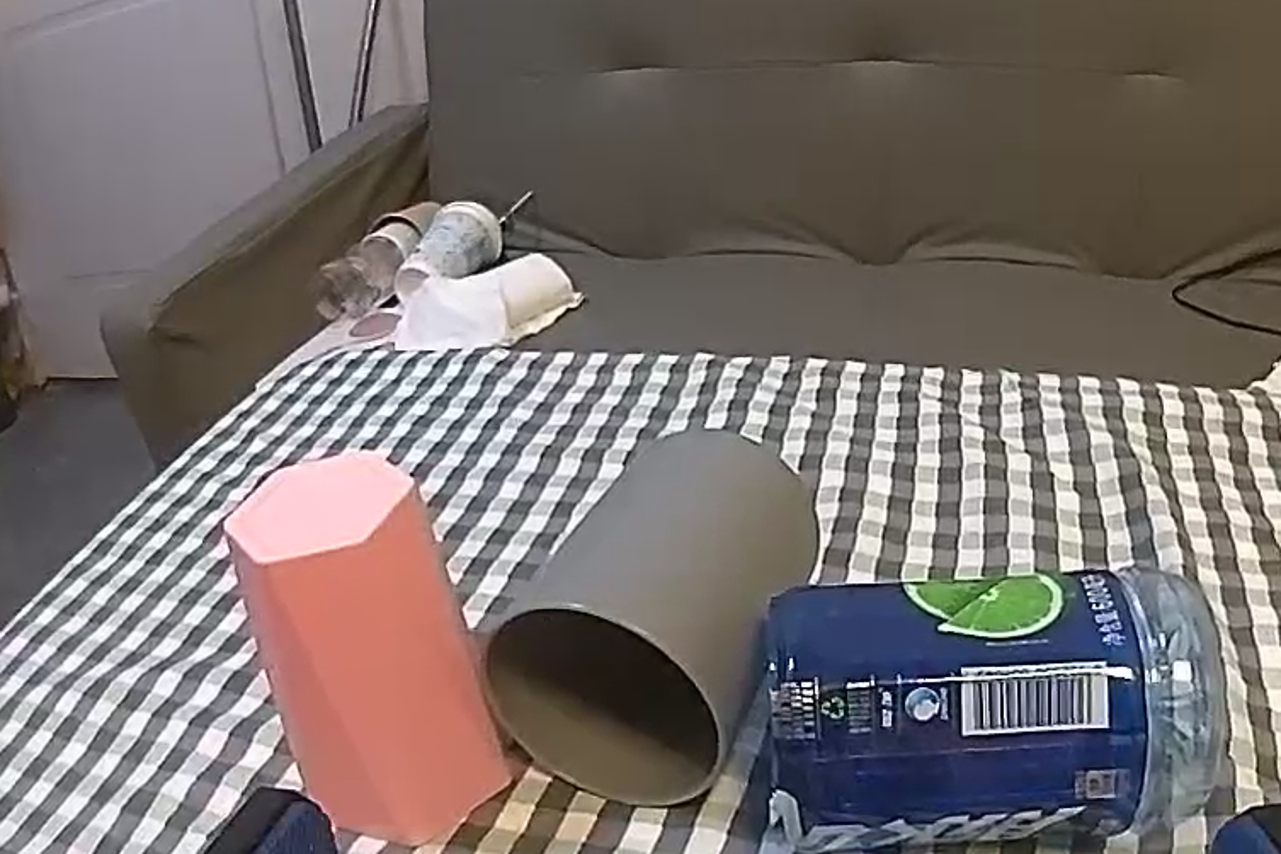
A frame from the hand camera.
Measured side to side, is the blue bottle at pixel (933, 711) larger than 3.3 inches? Nope.
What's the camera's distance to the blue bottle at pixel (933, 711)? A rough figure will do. 0.24 metres from the camera.
